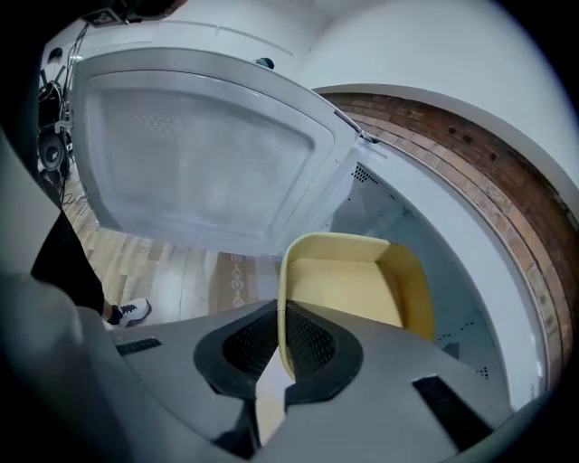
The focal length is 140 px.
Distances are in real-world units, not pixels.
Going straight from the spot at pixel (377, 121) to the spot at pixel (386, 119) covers 60 mm.
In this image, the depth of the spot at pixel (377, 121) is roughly 569 mm.
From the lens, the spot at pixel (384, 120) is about 534 mm away.
